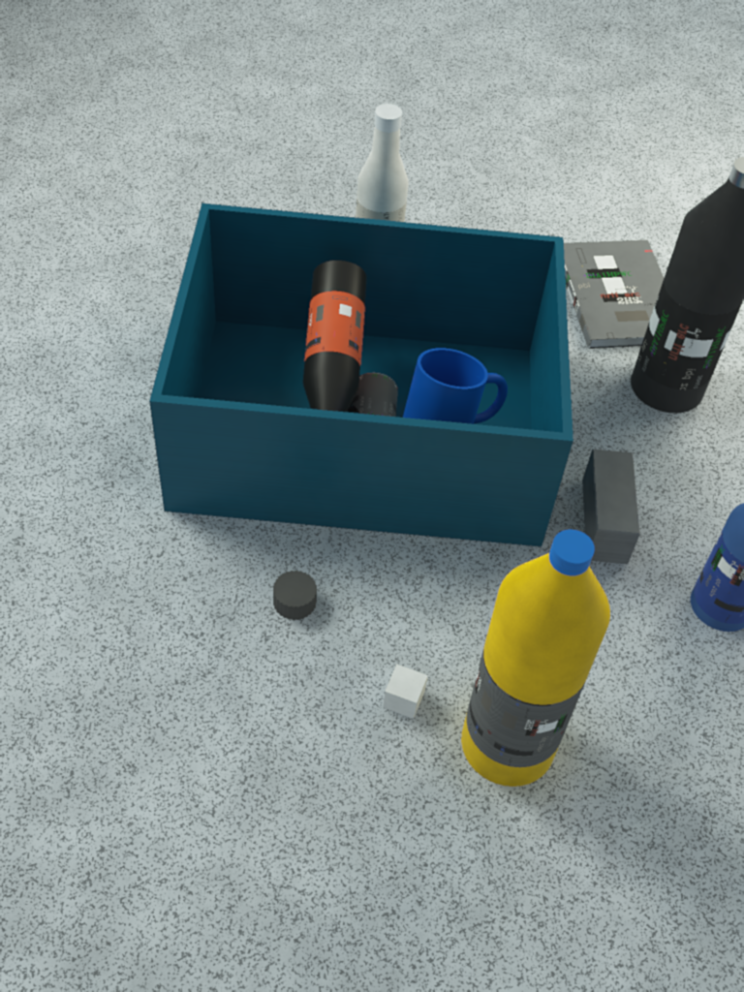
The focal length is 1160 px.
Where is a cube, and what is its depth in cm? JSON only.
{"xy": [405, 691], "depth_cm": 106.7}
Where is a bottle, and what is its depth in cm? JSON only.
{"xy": [334, 335], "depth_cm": 122.1}
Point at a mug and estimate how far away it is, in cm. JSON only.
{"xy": [450, 398], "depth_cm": 112.2}
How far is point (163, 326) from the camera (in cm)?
139.0
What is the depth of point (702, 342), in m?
1.261
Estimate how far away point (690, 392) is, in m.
1.326
